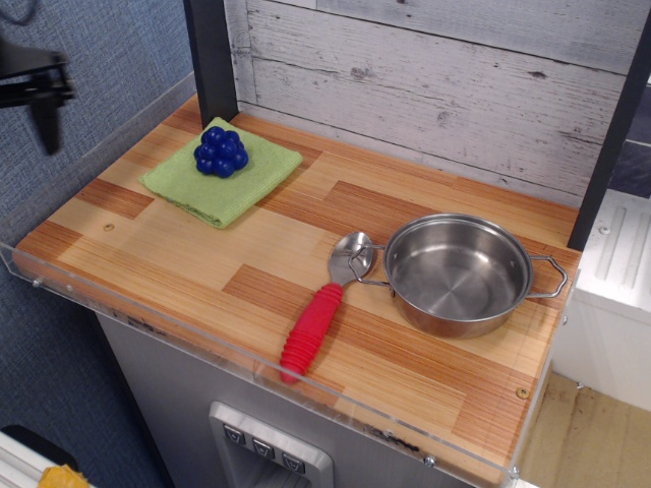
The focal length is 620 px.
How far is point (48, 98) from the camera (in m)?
0.376
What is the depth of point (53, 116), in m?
0.387
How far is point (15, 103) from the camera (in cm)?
38.2
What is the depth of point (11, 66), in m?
0.364
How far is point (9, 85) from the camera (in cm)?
38.0
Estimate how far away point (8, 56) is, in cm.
36.9
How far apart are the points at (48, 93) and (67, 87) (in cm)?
1.4
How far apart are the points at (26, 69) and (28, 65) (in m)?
0.004
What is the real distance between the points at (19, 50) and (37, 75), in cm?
1.7
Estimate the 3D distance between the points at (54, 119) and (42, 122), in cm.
0.8
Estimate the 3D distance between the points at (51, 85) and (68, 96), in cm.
1.2
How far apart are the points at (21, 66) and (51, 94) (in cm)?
2.1
